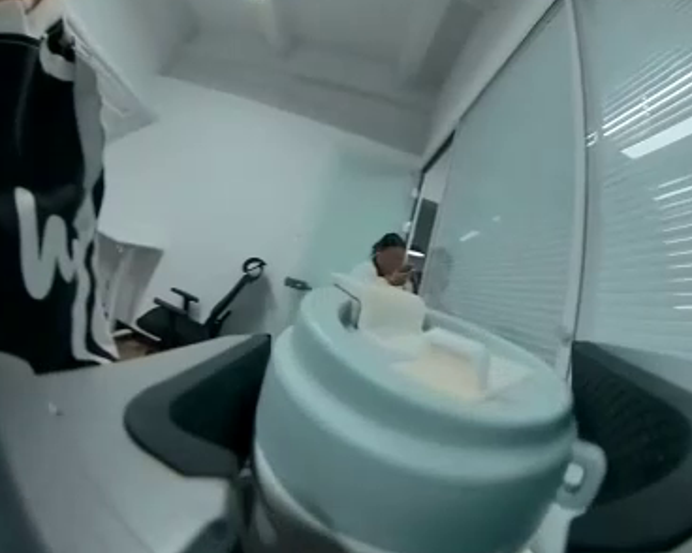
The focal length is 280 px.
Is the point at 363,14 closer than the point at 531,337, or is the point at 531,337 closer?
the point at 531,337

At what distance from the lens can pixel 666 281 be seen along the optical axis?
0.270 m

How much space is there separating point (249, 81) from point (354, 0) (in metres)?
1.321

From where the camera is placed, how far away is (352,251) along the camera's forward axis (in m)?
2.466

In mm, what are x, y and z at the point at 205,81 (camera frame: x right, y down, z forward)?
(-1567, -1896, 2499)

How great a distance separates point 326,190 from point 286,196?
0.352 m

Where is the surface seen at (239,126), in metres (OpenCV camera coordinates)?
(-1.073, -1.359, 2.495)

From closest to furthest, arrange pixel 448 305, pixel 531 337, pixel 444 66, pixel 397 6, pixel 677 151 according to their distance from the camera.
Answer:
1. pixel 677 151
2. pixel 531 337
3. pixel 448 305
4. pixel 397 6
5. pixel 444 66

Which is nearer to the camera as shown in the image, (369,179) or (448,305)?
(448,305)

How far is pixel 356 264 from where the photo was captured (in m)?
2.465

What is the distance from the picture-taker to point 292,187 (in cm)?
248.3

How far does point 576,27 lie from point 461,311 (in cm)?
104.5

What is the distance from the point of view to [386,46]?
2.204 m

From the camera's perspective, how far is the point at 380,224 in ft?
8.083

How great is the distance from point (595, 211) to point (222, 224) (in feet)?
8.615

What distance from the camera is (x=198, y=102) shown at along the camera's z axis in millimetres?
2499

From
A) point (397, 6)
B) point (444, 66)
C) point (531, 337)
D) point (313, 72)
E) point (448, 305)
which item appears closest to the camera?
point (531, 337)

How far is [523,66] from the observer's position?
0.782m

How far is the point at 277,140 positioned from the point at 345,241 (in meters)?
1.149

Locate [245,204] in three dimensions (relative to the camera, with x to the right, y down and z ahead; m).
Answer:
(-0.903, -0.605, 2.491)

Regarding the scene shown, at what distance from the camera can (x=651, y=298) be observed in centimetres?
29.6

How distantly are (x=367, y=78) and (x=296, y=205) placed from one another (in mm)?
1524
